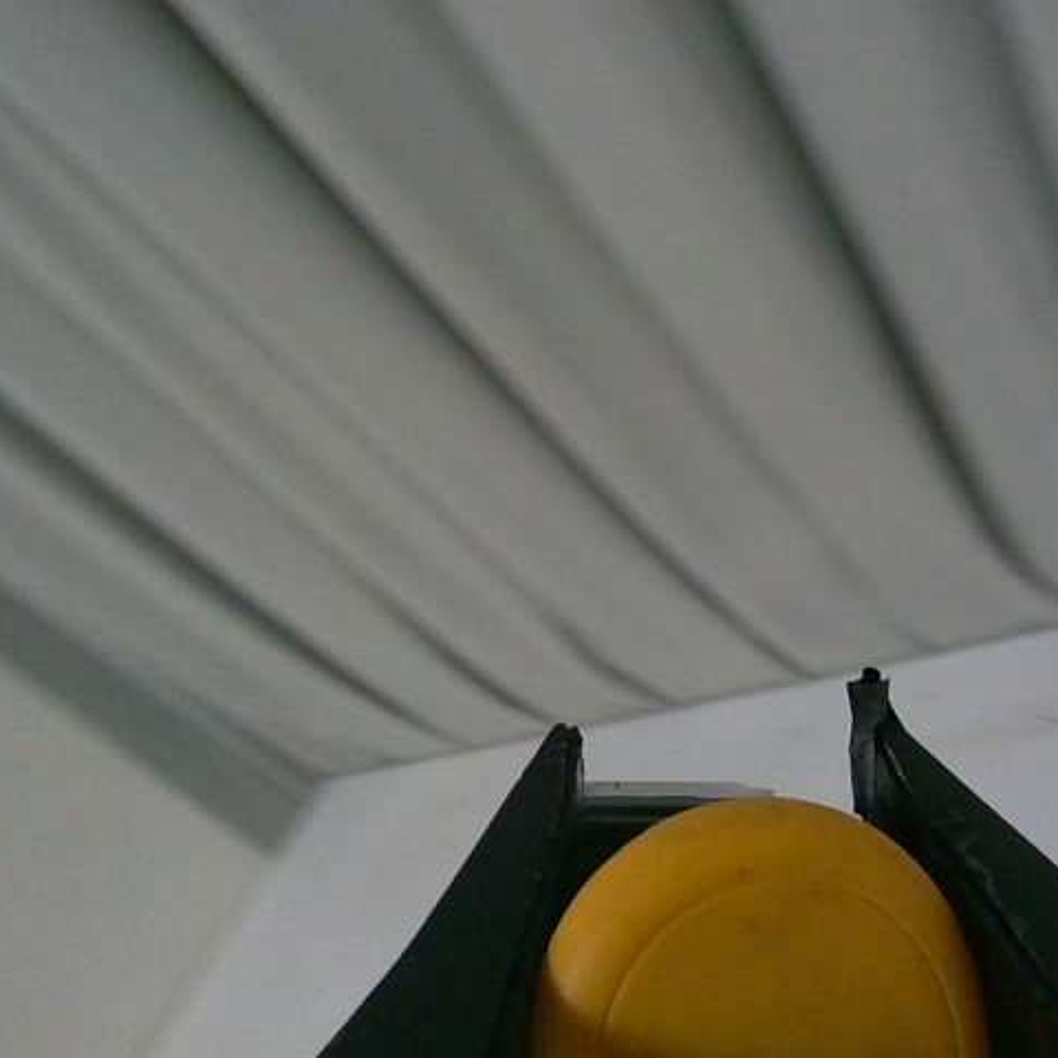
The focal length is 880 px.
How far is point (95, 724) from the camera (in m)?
0.806
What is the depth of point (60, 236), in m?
0.442
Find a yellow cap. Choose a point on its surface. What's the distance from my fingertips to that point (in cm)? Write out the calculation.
Where the fingertips would meet: at (683, 736), depth ≈ 10.0 cm
Yellow cap: at (761, 924), depth ≈ 6.7 cm
Ahead = object depth - fingertip depth = 6.7 - 10.0 = -3.3 cm
Right of the fingertips ≈ 0.3 cm
Down from the fingertips ≈ 0.7 cm
Straight-line distance = √(ahead² + right² + down²) = √((-3.3)² + 0.3² + 0.7²) = 3.4 cm
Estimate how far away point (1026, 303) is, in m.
0.323
